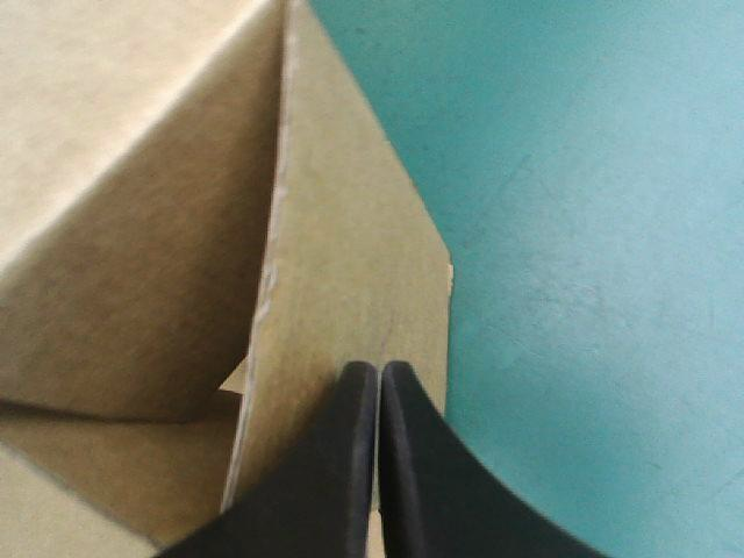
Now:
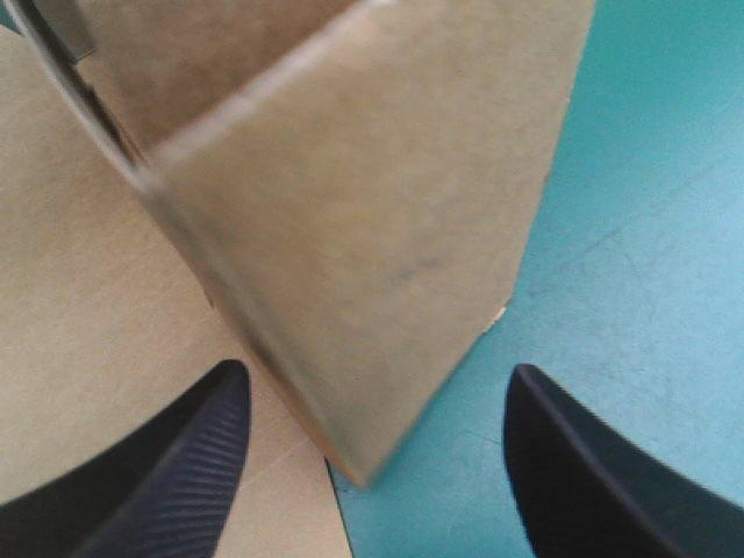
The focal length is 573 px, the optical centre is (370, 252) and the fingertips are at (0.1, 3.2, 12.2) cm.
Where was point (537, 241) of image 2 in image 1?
[458, 190]
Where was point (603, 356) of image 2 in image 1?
[538, 282]
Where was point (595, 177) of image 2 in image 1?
[493, 110]
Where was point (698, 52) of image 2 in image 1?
out of view
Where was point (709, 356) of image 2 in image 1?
[630, 255]
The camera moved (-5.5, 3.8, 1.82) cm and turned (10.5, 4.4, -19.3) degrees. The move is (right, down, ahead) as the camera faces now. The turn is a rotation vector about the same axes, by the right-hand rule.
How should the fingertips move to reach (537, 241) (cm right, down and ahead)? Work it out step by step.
Match in image 1: (458, 190)
Lens distortion: small
Without the rotation = (458, 190) rotated by (-10.5, -4.4, 19.3) degrees = (412, 319)
Disparity in x = 412 - 537 = -125 px
Pixels from centre = 412 - 370 = 42 px
Depth = (focal length · move right - pixels from centre · move ahead) / disparity = (573 · (-5.5) - 42 · 1.82) / (-125) = (-3151.5 - 76.44) / (-125) = -3227.94 / (-125) = 25.8 cm
Right of the camera = (x - centre x) · depth / focal length = (537 - 370) · 25.8 / 573 = 7.5 cm
Down from the camera = (y - centre y) · depth / focal length = (241 - 252) · 25.8 / 573 = -0.5 cm
From the fingertips = (right, down, depth) - fingertips = (7.5, -0.5, 25.8) - (0.1, 3.2, 12.2) = (7.4, -3.7, 13.6) cm
Would the fingertips close on that exact spot? no
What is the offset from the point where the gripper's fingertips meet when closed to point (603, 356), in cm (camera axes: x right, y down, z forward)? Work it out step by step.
Match in image 1: (538, 282)
Lens distortion: small
Without the rotation = (538, 282) rotated by (-10.5, -4.4, 19.3) degrees = (460, 434)
Disparity in x = 460 - 603 = -143 px
Pixels from centre = 460 - 370 = 90 px
Depth = (focal length · move right - pixels from centre · move ahead) / disparity = (573 · (-5.5) - 90 · 1.82) / (-143) = (-3151.5 - 163.8) / (-143) = -3315.3 / (-143) = 23.2 cm
Right of the camera = (x - centre x) · depth / focal length = (603 - 370) · 23.2 / 573 = 9.4 cm
Down from the camera = (y - centre y) · depth / focal length = (356 - 252) · 23.2 / 573 = 4.2 cm
From the fingertips = (right, down, depth) - fingertips = (9.4, 4.2, 23.2) - (0.1, 3.2, 12.2) = (9.3, 1.0, 11.0) cm
Would the fingertips close on that exact spot? no
